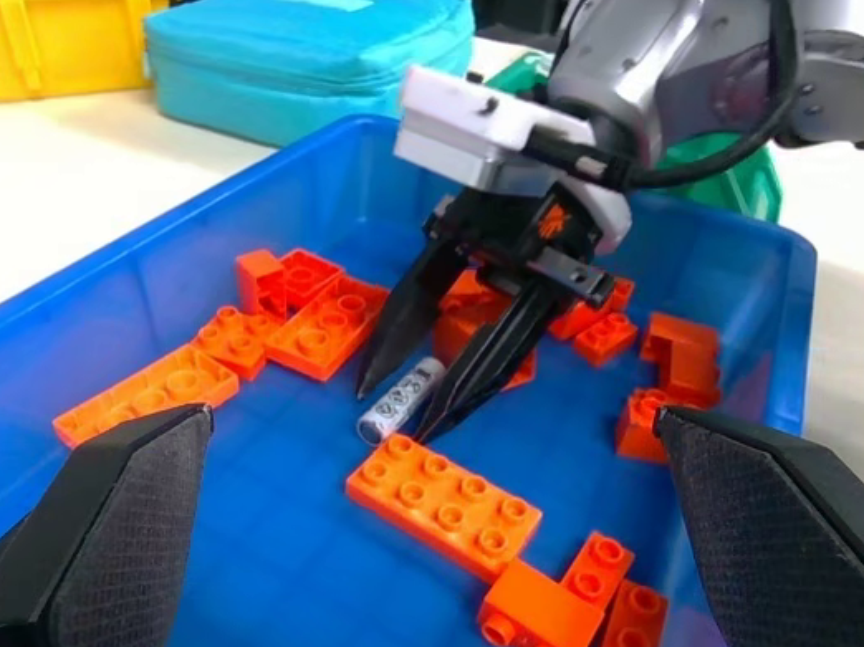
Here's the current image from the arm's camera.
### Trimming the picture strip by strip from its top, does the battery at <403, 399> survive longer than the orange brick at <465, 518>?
no

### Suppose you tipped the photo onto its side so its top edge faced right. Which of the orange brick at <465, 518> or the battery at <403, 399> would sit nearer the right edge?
the battery

